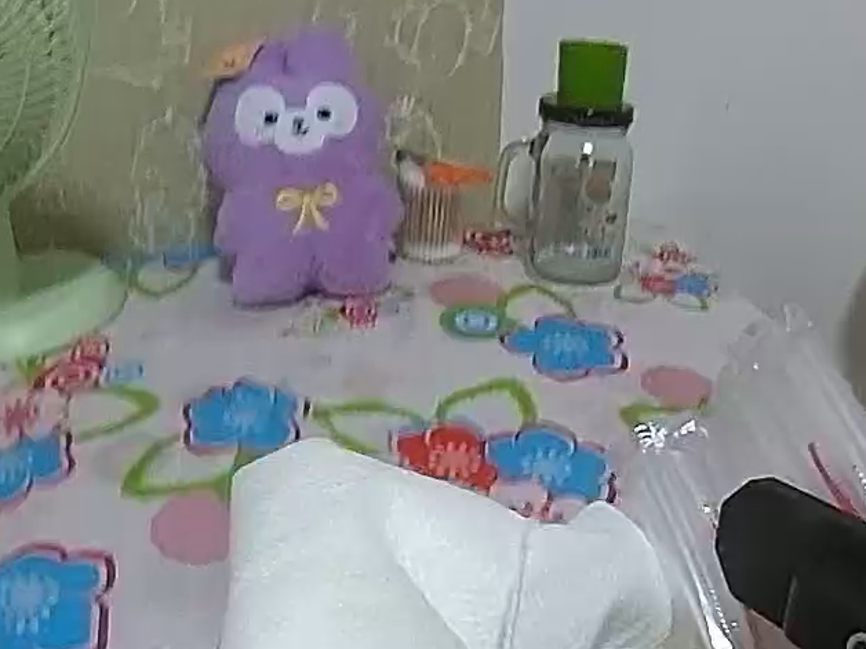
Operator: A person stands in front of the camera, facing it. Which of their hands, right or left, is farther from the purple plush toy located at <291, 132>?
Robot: Left.
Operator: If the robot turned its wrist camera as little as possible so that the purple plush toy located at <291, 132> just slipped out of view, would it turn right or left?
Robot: Right.
